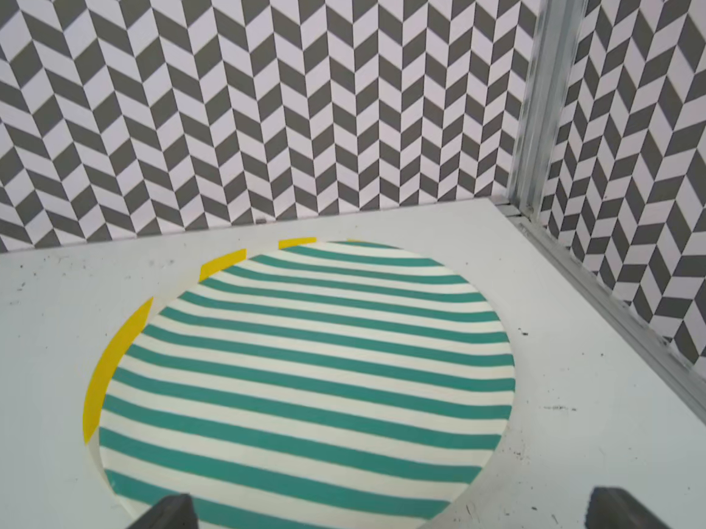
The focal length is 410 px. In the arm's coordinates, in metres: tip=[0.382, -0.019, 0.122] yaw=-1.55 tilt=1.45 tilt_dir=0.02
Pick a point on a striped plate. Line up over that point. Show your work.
Striped plate: at (308, 383)
Going straight down, the gripper lands: below the picture
Offset right in the picture ~ -0.029 m
Offset up in the picture ~ 0.131 m
Picture right, in the arm's axes = (cos(yaw), sin(yaw)) = (cos(-1.55), sin(-1.55)) = (0.021, -1.000)
Picture up, in the arm's axes = (-sin(yaw), cos(yaw)) = (1.000, 0.021)
Move = offset right * picture right + offset up * picture up = -0.029 * (0.021, -1.000) + 0.131 * (1.000, 0.021) = (0.130, 0.032) m
New position = tip + move = (0.382, -0.019) + (0.130, 0.032) = (0.512, 0.013) m
Length of the move = sqrt(0.130**2 + 0.032**2) = 0.134 m
Lined up already (within 0.02 m)? 0.134 >= 0.02, so no
